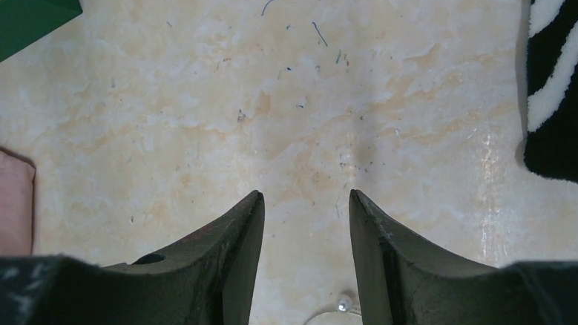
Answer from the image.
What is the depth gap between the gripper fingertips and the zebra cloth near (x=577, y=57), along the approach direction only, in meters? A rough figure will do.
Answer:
0.09 meters ahead.
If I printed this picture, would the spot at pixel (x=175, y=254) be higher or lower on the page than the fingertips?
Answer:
In the picture, the spot at pixel (x=175, y=254) appears lower than the fingertips.
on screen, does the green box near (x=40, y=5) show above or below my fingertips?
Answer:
In the photo, the green box near (x=40, y=5) is above the fingertips.
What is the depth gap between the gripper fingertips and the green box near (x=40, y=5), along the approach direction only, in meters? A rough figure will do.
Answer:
0.23 meters ahead.
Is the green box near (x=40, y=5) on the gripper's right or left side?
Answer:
Left!
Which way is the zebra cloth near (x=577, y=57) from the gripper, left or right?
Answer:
right
